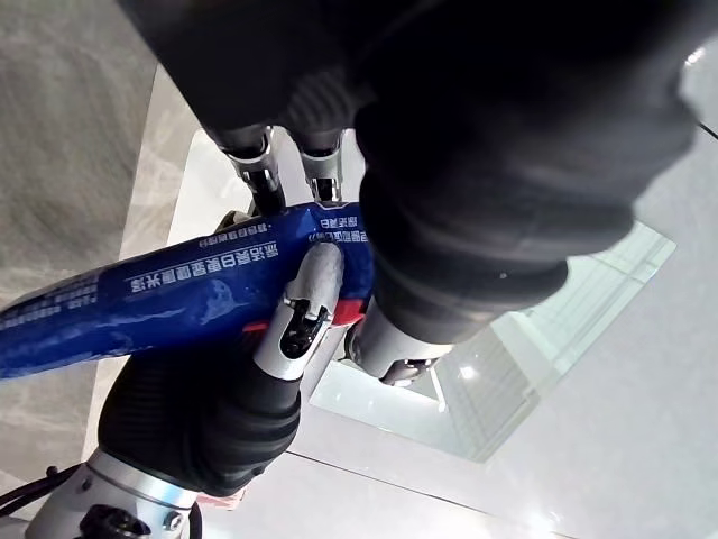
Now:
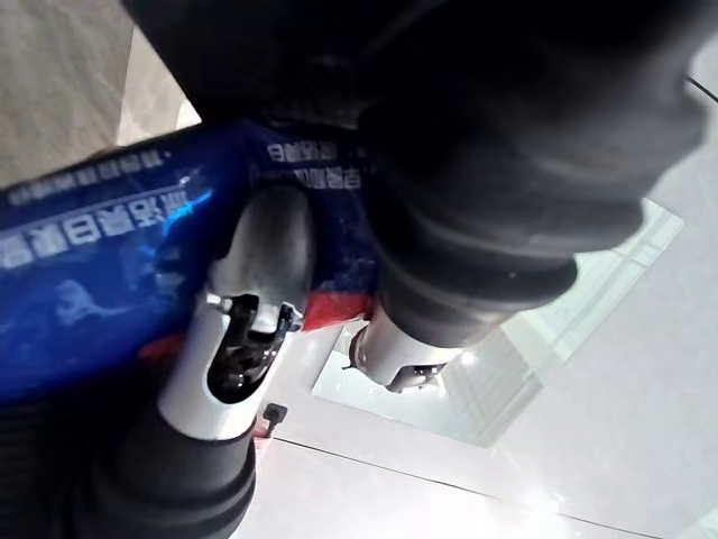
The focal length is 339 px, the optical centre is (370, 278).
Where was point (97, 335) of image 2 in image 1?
moved
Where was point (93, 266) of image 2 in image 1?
moved
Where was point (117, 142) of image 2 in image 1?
[136, 170]
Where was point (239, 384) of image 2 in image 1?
moved
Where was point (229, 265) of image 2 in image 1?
moved
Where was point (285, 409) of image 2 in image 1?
hidden
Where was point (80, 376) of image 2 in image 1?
moved
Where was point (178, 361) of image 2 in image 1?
moved
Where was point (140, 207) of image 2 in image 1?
moved
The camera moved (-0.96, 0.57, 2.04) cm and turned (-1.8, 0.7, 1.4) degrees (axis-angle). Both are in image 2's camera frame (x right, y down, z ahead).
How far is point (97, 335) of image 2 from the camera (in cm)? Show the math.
Same point in image 1: it moved, so can't triangulate
Estimated depth ≈ 7.7 cm
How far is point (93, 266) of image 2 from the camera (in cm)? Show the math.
Same point in image 1: it moved, so can't triangulate
Estimated depth ≈ 7.1 cm
